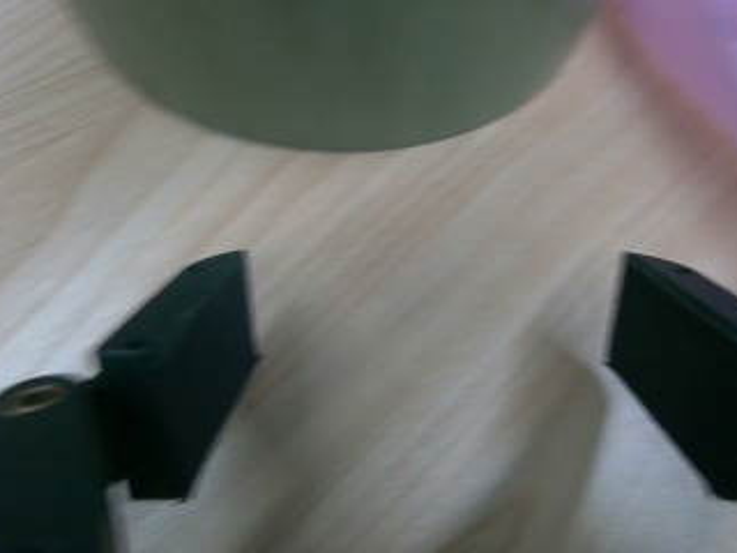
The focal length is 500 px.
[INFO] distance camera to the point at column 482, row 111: 12.6 cm
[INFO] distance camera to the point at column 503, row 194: 12.4 cm
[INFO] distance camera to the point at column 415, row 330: 10.7 cm
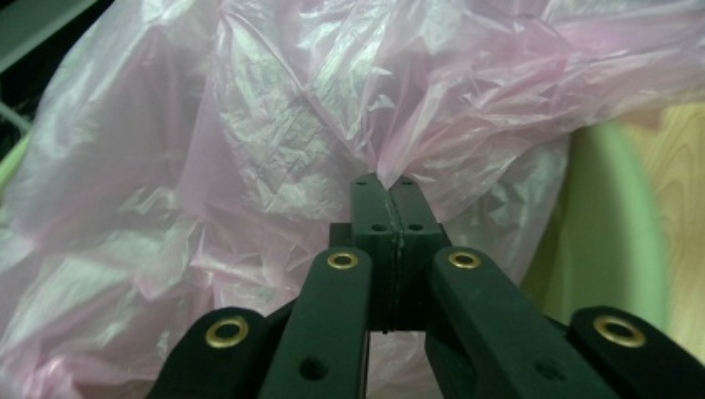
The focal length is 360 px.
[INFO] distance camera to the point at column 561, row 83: 11.4 cm
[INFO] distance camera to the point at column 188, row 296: 15.4 cm
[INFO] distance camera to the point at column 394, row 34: 13.4 cm
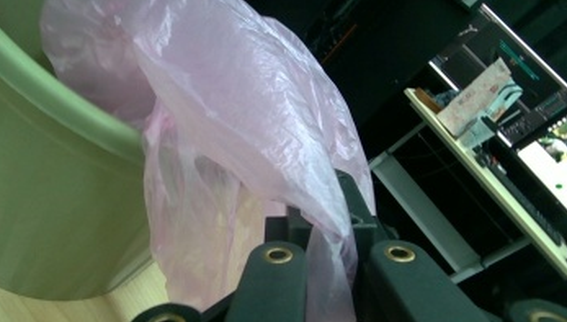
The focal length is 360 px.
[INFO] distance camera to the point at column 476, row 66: 164.5 cm
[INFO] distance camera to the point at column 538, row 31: 171.3 cm
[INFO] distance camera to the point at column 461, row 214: 187.2 cm
